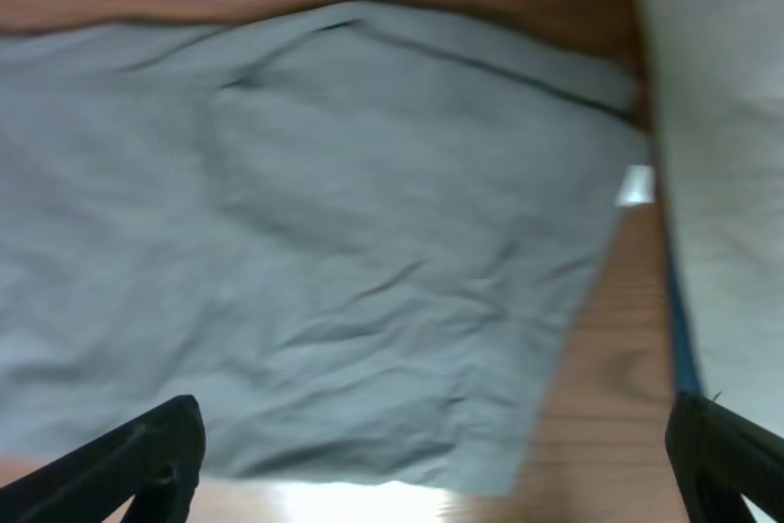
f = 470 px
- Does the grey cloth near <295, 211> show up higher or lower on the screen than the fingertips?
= higher
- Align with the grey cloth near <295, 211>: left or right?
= left
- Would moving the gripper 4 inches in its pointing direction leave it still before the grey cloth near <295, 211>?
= yes
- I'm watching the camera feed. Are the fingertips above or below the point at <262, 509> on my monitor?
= above
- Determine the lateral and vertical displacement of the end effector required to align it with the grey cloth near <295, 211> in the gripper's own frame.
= 3.6 inches to the left, then 1.2 inches down
